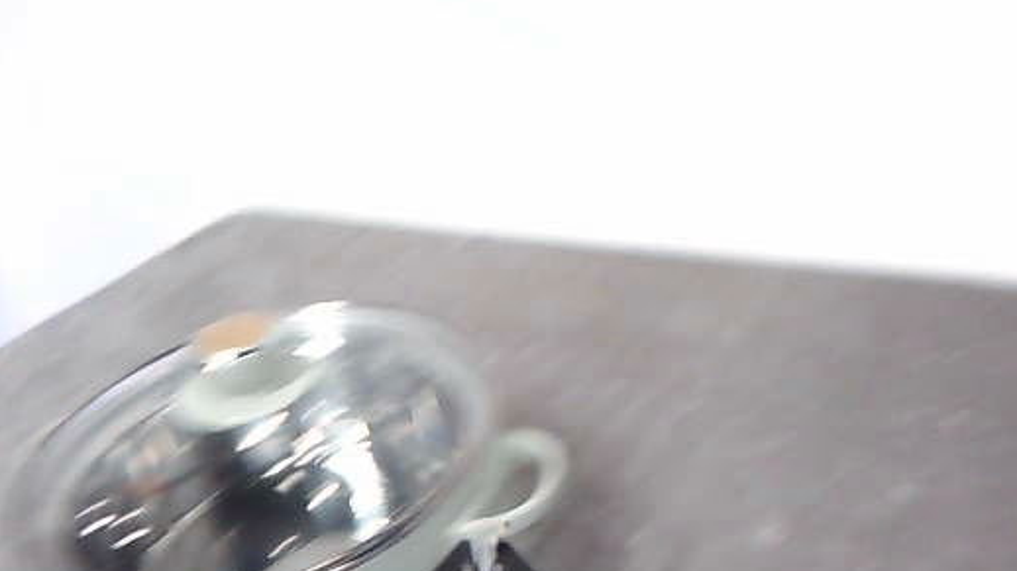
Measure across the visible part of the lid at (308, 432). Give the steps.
Real size ≈ 22.5 cm
Opposite edges: (34, 570), (461, 356)
Size in pixels = √((461 - 34)² + (570 - 356)²) = 478 px
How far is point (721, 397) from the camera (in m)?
0.633
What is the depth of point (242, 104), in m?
1.010
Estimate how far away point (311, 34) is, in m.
0.913
